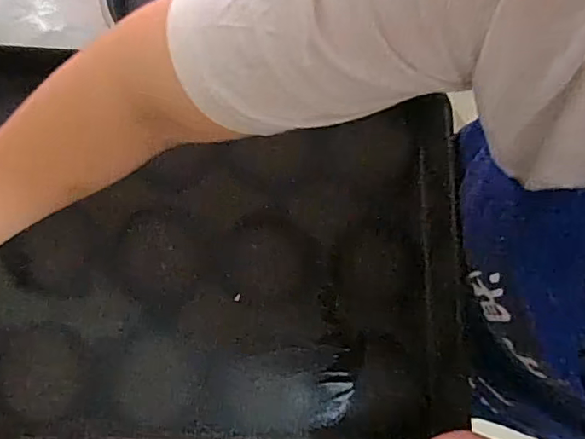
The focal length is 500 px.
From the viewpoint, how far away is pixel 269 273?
1.763 ft

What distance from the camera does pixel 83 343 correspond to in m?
0.479

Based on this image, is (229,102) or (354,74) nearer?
(354,74)

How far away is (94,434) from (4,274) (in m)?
0.179

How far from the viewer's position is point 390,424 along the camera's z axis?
0.538 metres

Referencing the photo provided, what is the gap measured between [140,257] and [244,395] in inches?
6.99

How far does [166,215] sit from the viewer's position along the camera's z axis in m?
0.507

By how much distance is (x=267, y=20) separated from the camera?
0.230m

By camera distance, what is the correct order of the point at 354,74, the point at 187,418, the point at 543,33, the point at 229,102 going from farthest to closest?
the point at 187,418
the point at 229,102
the point at 354,74
the point at 543,33

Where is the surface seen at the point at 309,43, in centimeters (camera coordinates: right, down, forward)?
(0.5, -7.8, 22.6)

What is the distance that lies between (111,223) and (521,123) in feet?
1.238

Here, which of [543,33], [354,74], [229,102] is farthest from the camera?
[229,102]

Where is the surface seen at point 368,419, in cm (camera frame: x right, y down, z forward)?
(7.0, 20.2, 53.6)

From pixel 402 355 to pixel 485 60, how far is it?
402mm

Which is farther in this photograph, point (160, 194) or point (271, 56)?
point (160, 194)

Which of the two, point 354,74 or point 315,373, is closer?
point 354,74

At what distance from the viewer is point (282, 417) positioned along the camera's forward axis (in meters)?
0.519

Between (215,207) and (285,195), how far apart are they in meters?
0.076

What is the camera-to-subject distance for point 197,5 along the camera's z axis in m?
0.250

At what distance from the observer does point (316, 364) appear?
0.539 m

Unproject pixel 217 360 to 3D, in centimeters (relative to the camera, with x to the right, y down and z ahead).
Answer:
(-8.1, 14.7, 51.8)

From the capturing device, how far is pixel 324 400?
533 mm

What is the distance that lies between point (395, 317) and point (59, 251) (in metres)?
0.356
